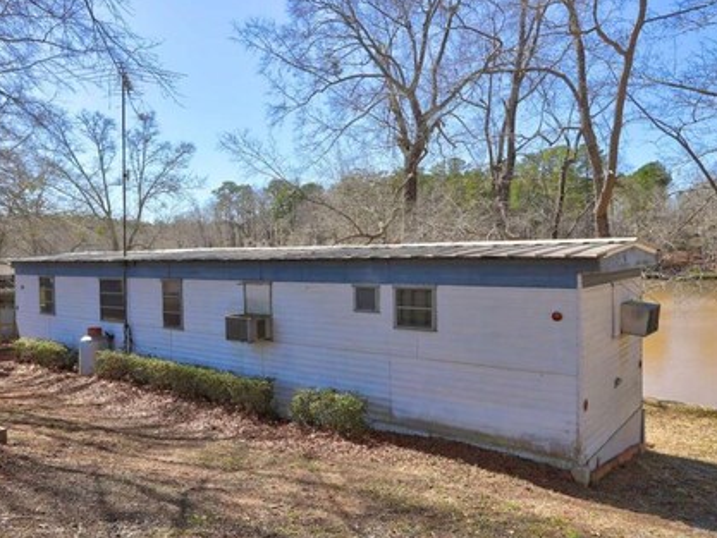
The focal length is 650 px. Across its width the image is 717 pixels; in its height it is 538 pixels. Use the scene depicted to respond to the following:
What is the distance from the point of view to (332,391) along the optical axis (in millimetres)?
8285

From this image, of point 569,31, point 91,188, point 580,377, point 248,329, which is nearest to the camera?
point 580,377

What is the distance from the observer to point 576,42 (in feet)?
46.3

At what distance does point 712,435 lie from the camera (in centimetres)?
962

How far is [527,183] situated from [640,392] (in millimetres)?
13164

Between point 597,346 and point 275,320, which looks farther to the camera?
point 275,320

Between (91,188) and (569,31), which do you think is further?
(91,188)

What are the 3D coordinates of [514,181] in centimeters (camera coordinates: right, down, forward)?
(461, -257, 1939)

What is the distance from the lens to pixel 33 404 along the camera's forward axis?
29.8ft

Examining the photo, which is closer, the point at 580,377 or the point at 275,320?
the point at 580,377

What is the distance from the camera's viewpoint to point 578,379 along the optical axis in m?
6.50

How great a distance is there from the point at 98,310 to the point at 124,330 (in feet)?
3.13

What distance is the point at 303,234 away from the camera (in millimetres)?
22968

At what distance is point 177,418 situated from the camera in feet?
28.9

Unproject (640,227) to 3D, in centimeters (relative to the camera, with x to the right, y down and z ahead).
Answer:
(686, -99, 1602)

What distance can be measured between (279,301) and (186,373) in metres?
1.97

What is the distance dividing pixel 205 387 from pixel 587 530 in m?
6.01

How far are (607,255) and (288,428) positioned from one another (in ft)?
14.3

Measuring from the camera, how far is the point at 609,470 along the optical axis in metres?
7.24

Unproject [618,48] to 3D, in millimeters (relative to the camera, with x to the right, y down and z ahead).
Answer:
(5011, -4236, 12868)

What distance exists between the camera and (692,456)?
8.47 metres

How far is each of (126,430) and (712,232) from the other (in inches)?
438

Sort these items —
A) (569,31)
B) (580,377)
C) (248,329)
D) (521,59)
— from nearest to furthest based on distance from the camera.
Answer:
(580,377), (248,329), (569,31), (521,59)
